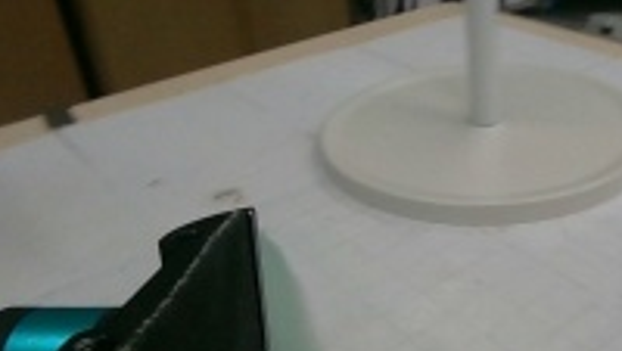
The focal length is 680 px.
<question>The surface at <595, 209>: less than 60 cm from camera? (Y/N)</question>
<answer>Y</answer>
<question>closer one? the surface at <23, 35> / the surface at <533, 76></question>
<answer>The surface at <533, 76></answer>
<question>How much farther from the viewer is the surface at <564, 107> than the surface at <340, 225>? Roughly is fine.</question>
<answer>6 cm</answer>
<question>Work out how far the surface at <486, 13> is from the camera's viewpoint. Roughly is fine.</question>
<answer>39 cm</answer>
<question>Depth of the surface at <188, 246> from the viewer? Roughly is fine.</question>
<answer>9 cm</answer>
